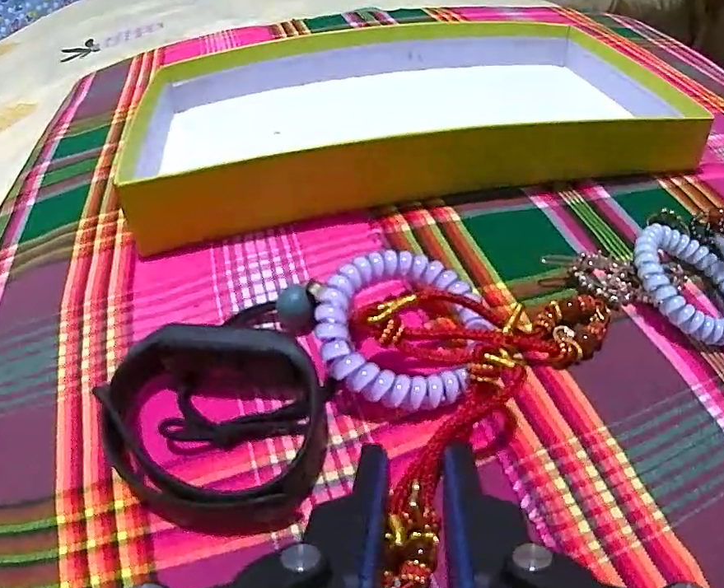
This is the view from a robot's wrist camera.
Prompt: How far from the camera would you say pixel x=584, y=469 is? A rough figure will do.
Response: 12 cm

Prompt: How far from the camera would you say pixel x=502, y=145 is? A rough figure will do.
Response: 19 cm

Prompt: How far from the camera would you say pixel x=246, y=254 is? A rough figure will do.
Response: 19 cm

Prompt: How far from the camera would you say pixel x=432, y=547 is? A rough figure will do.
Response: 11 cm

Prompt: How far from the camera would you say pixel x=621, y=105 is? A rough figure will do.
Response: 28 cm

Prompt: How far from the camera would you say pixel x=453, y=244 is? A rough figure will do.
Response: 19 cm

